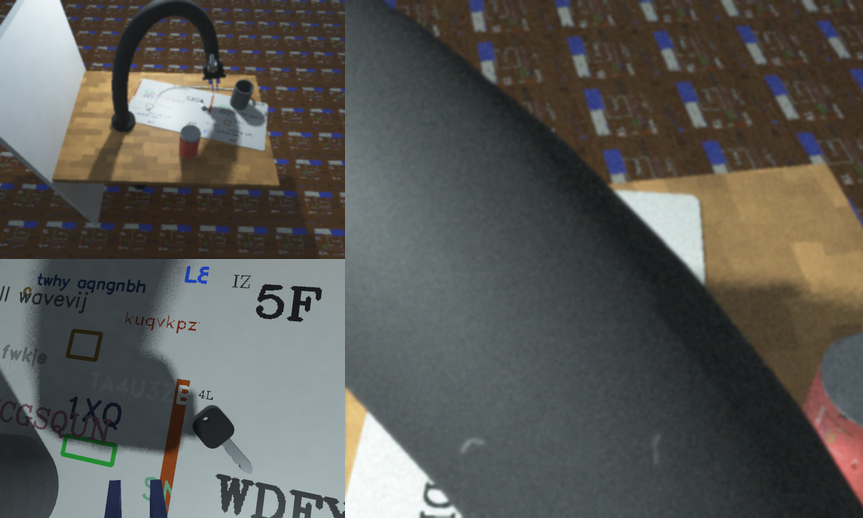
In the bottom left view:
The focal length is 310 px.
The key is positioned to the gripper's right.
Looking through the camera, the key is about 18.6 cm away.
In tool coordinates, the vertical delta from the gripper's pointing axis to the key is 0.4 cm up.
